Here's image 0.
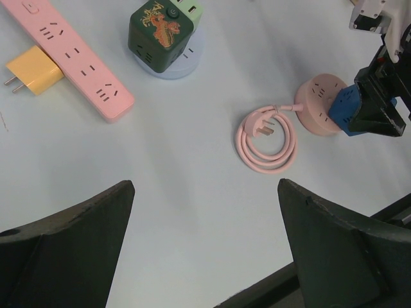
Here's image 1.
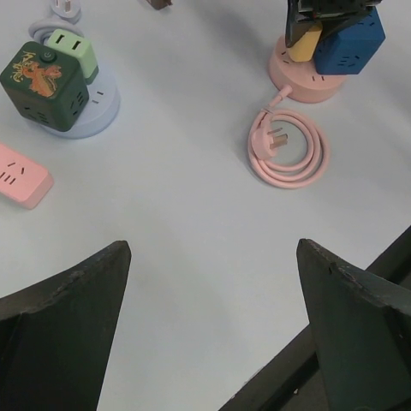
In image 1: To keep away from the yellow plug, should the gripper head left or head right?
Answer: Left.
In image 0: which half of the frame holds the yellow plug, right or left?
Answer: Left.
